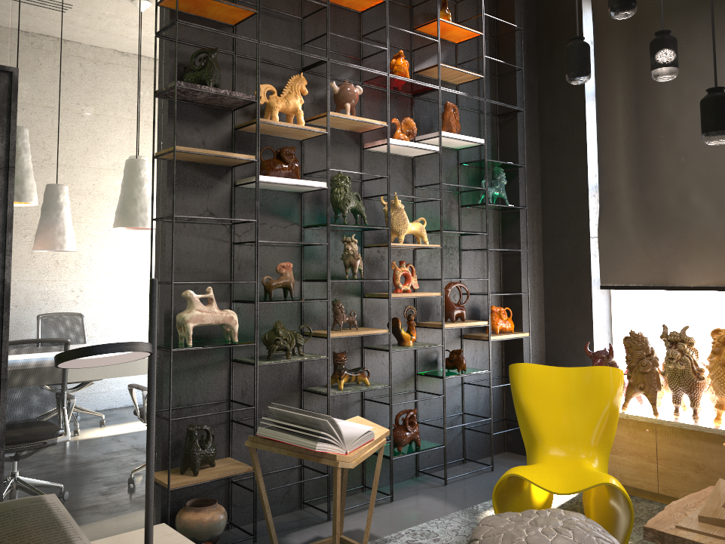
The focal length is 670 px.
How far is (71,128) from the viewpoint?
3.33 metres

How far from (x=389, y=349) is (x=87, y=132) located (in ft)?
7.24

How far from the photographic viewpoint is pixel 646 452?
169 inches

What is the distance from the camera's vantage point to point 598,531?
2915 millimetres

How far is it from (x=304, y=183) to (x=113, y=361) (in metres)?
2.53

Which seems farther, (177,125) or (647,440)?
(647,440)

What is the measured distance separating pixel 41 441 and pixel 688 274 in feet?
13.5

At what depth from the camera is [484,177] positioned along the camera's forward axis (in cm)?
538

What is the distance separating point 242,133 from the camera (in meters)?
3.91

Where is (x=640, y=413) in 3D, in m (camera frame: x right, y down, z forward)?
(1.77, 0.90, 4.36)

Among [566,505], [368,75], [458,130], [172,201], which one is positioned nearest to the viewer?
[172,201]

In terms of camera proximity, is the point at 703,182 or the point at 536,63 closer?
the point at 703,182

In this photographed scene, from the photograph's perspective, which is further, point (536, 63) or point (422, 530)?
point (536, 63)

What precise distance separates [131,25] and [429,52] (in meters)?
2.30

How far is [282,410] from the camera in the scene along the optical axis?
3394 mm

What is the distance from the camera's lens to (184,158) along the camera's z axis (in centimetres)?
361

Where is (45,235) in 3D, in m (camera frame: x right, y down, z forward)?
(-1.56, -0.18, 3.26)

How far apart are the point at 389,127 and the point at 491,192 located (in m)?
1.21

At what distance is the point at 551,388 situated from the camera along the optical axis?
157 inches

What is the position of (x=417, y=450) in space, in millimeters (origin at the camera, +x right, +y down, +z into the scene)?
(358, 1164, 4494)

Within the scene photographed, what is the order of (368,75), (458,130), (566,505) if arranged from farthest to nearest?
(458,130) > (368,75) > (566,505)

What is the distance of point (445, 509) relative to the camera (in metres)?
4.18

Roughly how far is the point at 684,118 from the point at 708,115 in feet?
7.02
